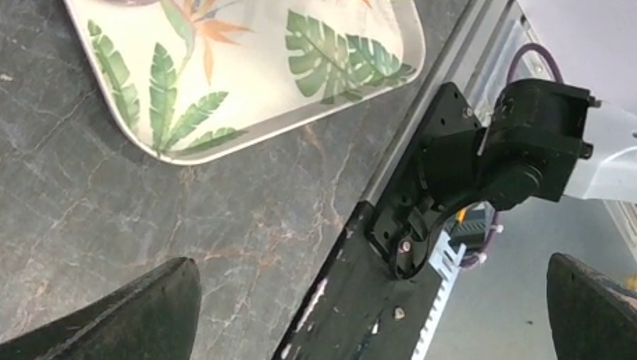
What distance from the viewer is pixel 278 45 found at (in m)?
0.44

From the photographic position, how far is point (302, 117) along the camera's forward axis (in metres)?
0.44

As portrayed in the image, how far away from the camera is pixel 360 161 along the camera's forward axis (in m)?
0.48

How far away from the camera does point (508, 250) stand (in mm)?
614

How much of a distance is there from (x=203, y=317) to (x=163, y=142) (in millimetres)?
108

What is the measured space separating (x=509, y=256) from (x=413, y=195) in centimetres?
17.1

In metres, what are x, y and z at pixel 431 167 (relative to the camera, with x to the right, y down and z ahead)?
(0.097, -0.010, 0.503)

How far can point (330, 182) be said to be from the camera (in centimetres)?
45.7

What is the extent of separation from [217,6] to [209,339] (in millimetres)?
214

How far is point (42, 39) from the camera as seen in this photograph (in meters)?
0.33

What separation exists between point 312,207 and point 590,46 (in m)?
0.47

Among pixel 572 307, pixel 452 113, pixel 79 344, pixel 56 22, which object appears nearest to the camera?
pixel 79 344

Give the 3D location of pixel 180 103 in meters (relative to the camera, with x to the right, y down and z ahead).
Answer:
(-0.083, -0.046, 0.377)

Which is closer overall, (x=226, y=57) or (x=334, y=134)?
(x=226, y=57)

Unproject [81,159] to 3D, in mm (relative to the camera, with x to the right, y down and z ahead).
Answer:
(-126, -11, 337)

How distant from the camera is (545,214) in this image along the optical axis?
0.68 m

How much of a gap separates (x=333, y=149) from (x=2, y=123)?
227 millimetres

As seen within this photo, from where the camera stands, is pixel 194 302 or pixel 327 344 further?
pixel 327 344

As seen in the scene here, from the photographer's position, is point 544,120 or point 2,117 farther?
point 544,120

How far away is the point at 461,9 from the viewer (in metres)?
0.63

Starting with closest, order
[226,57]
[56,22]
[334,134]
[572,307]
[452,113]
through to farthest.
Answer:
[572,307]
[56,22]
[226,57]
[334,134]
[452,113]

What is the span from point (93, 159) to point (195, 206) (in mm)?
66

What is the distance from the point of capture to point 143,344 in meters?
0.12
